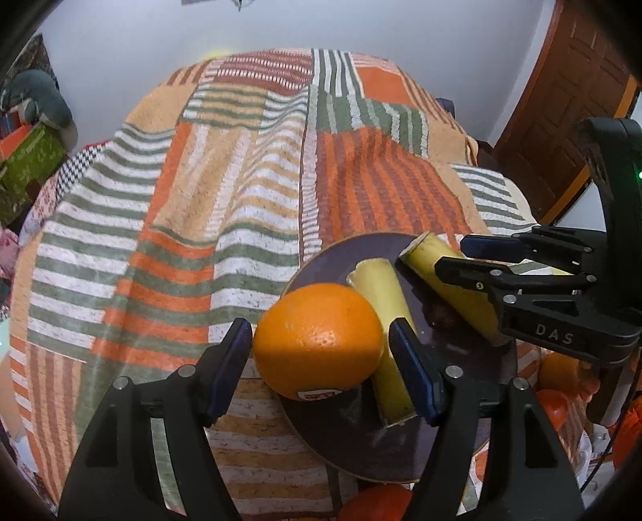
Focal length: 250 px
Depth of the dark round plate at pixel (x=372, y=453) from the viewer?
113 mm
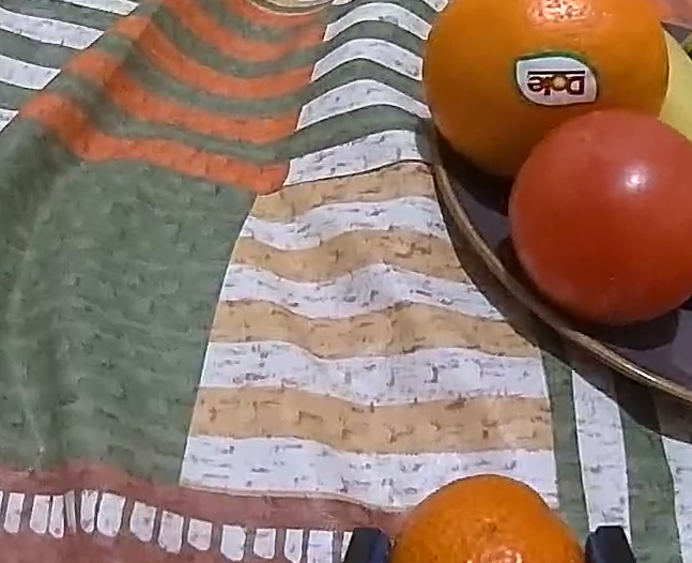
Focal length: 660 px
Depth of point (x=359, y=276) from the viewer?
167 mm
